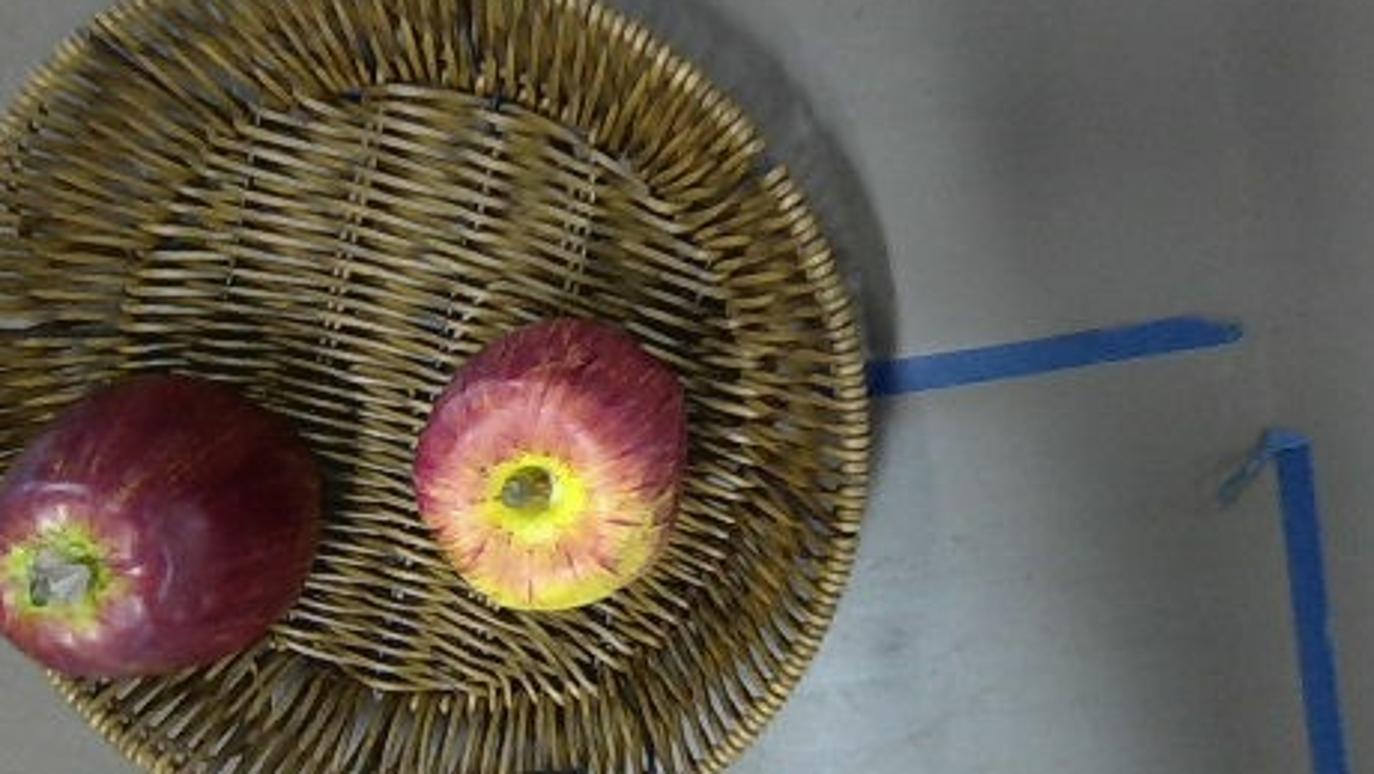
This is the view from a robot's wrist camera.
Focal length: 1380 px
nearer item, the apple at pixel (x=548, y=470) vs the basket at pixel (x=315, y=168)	The apple
